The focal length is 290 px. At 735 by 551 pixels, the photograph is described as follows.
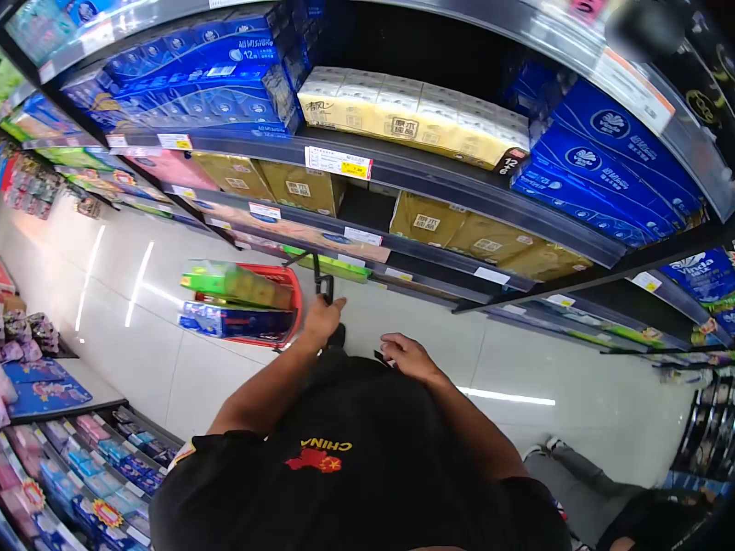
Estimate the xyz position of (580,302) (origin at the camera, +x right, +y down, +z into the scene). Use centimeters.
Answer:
(61.5, 7.8, 64.4)

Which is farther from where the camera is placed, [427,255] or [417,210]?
[427,255]

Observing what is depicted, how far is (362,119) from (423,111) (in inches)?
3.39

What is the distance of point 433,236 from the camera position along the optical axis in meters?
0.618

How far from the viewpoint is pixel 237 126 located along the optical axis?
354 millimetres

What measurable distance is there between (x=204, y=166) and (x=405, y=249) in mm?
518

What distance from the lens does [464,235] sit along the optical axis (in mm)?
582

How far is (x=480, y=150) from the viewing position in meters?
0.336

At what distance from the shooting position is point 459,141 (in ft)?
1.094

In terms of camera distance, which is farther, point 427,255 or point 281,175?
point 427,255

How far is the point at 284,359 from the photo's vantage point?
42.8 centimetres

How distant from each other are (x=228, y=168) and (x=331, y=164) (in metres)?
0.284

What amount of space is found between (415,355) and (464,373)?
4.720ft

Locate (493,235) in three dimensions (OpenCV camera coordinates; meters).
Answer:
(0.257, -0.081, 0.533)

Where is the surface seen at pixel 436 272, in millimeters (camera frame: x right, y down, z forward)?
(240, -11, 973)

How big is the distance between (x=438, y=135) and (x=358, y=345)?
6.489ft

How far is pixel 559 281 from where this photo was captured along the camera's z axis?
1.961ft

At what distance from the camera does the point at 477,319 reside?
4.466 feet

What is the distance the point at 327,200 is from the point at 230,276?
1.366 feet

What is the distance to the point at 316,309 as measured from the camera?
553 mm
